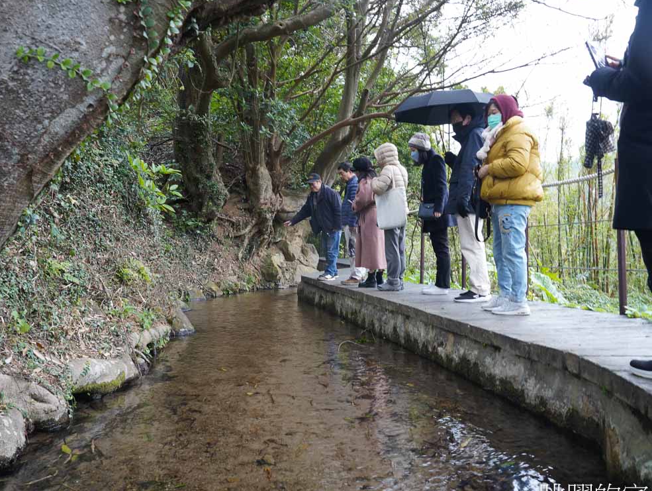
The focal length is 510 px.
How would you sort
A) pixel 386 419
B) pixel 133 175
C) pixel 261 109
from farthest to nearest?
pixel 261 109 > pixel 133 175 > pixel 386 419

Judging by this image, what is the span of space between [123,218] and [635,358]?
536 cm

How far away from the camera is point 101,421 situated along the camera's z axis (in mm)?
3362

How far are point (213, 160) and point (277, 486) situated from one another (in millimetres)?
10496

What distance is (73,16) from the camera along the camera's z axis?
2198 millimetres

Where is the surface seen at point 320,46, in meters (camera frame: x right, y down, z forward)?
(-0.12, -4.08, 10.47)

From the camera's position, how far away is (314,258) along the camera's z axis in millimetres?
16467

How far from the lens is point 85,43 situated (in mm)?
2233

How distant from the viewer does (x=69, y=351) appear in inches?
150

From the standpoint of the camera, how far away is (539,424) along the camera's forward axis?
307 centimetres

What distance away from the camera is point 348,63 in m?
11.3

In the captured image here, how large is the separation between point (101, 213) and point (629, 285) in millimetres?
6111

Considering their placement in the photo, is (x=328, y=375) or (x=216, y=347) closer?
(x=328, y=375)

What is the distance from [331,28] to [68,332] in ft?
26.6

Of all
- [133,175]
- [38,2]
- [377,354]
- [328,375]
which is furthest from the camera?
[133,175]

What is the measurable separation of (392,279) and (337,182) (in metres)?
11.2

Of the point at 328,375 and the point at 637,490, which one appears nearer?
the point at 637,490

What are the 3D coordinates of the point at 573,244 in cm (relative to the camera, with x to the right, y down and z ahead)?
(328, -2, 676)

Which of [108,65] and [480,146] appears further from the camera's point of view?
[480,146]

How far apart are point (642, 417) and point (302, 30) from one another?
28.8 ft

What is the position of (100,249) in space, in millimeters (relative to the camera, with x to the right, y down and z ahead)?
(-2278, 41, 5164)

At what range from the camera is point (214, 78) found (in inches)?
369

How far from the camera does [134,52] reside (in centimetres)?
241
